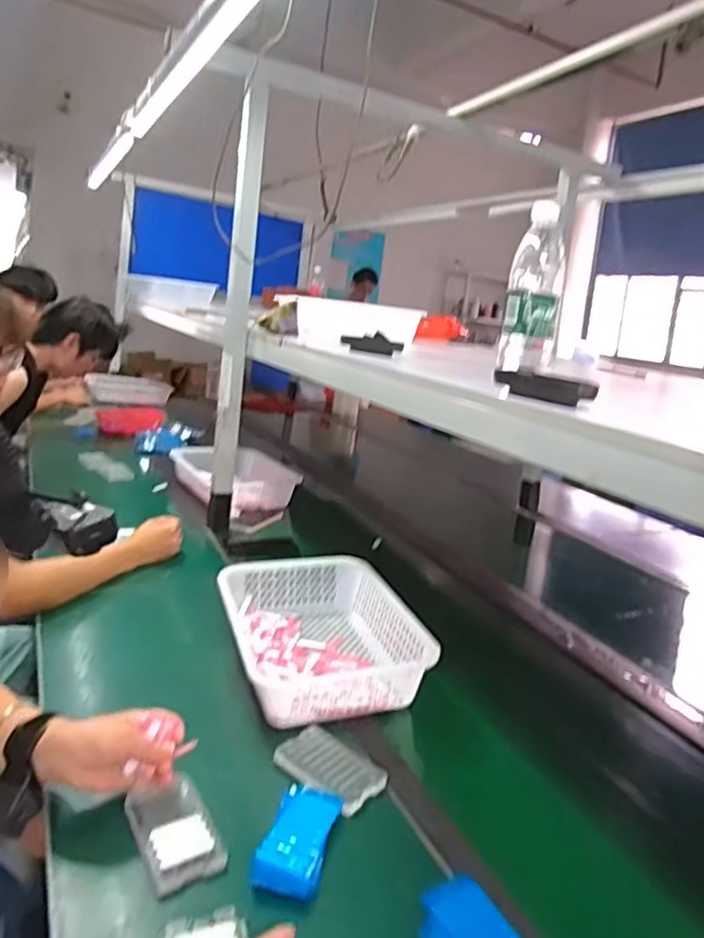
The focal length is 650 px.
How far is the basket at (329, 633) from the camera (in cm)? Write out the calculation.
Edge pixels: (235, 642), (439, 644)
Physical size: about 31.4 cm
Size in the image = sqrt((439 - 235)^2 + (644 - 642)^2) = 204 px
Depth = focal length * physical size / size in the image = 650 * 31.4 / 204 = 100.0 cm
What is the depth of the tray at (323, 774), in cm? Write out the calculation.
Edge pixels: (288, 738), (373, 798)
Physical size: about 12.2 cm
Size in the image = sqrt((373 - 288)^2 + (798 - 738)^2) = 104 px
Depth = focal length * physical size / size in the image = 650 * 12.2 / 104 = 76.2 cm
